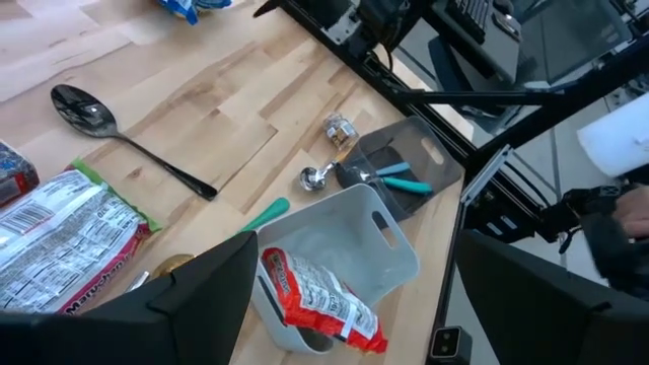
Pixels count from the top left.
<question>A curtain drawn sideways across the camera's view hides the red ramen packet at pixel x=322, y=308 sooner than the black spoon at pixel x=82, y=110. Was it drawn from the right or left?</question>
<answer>right</answer>
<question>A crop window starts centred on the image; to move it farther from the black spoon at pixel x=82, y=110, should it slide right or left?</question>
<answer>right</answer>
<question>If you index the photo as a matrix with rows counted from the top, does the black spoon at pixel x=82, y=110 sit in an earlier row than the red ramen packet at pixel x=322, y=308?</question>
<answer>yes</answer>
